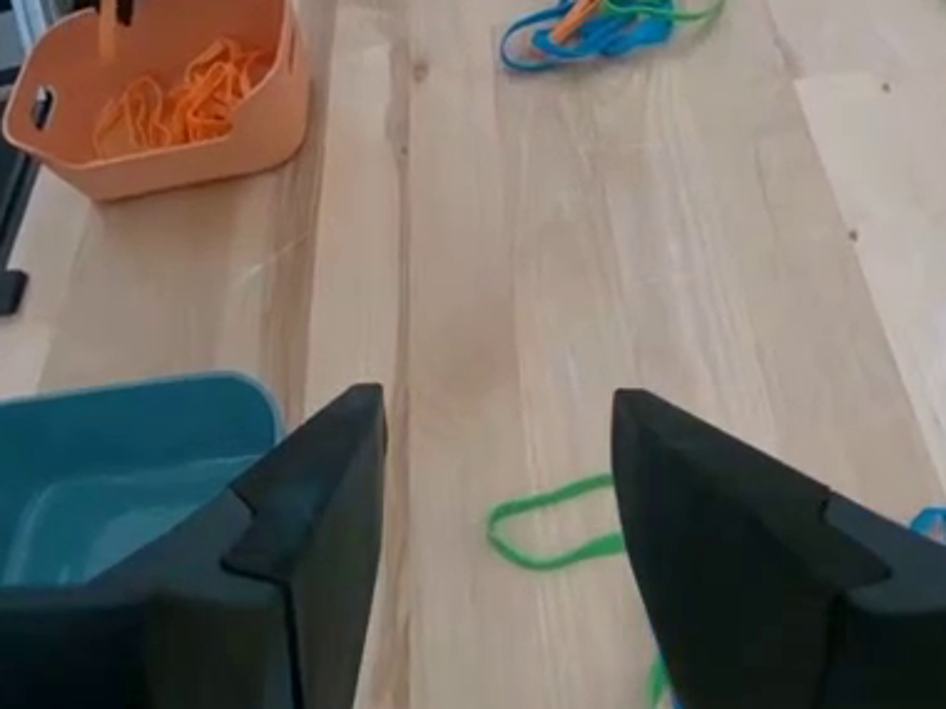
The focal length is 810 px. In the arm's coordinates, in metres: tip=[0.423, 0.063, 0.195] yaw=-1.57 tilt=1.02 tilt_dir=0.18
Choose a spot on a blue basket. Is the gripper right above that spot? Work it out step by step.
Blue basket: at (60, 476)
Going straight down, the gripper lands at: (624, 680)
Error right in the picture ≈ -0.226 m
Error up in the picture ≈ 0.086 m
Picture right, in the arm's axes = (cos(yaw), sin(yaw)) = (cos(-1.57), sin(-1.57)) = (0.001, -1.000)
Picture up, in the arm's axes = (-sin(yaw), cos(yaw)) = (1.000, 0.001)
Move = error right × picture right + error up × picture up = -0.226 × (0.001, -1.000) + 0.086 × (1.000, 0.001) = (0.086, 0.226) m
New position = tip + move = (0.423, 0.063) + (0.086, 0.226) = (0.509, 0.289) m
Length of the move = √(0.086² + 0.226²) = 0.242 m
Lined up (within 0.02 m)? 0.242 ≥ 0.02, so no
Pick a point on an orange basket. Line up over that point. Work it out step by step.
Orange basket: at (232, 6)
Going straight down, the gripper lands at: (624, 680)
Error right in the picture ≈ -0.163 m
Error up in the picture ≈ 0.339 m
Picture right, in the arm's axes = (cos(yaw), sin(yaw)) = (cos(-1.57), sin(-1.57)) = (0.001, -1.000)
Picture up, in the arm's axes = (-sin(yaw), cos(yaw)) = (1.000, 0.001)
Move = error right × picture right + error up × picture up = -0.163 × (0.001, -1.000) + 0.339 × (1.000, 0.001) = (0.339, 0.163) m
New position = tip + move = (0.423, 0.063) + (0.339, 0.163) = (0.762, 0.226) m
Length of the move = √(0.339² + 0.163²) = 0.376 m
Lined up before moving (within 0.02 m)? 0.376 ≥ 0.02, so no
